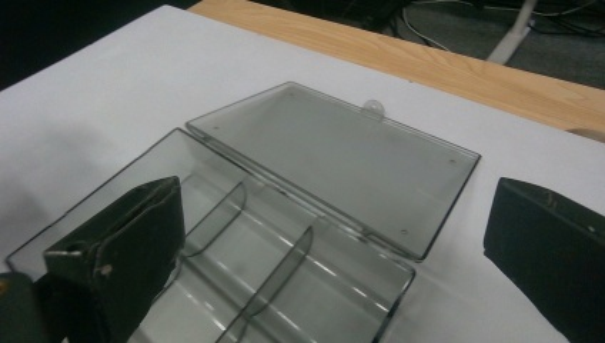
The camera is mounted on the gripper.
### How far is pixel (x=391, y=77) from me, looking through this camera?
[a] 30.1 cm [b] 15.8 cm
a

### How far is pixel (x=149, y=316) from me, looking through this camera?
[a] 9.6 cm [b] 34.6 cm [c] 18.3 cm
c

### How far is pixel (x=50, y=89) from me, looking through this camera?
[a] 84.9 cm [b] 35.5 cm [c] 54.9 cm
b

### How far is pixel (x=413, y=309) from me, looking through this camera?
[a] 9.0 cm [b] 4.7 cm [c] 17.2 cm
c

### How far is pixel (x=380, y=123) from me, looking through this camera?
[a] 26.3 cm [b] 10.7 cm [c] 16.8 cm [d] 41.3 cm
a

